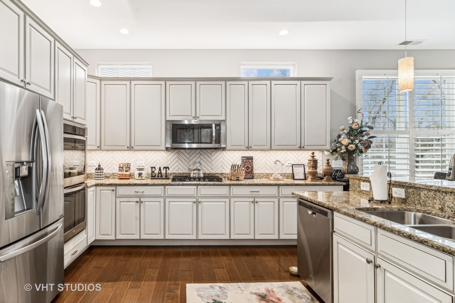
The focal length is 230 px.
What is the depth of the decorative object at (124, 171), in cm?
367.0
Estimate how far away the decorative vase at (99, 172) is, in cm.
361.0
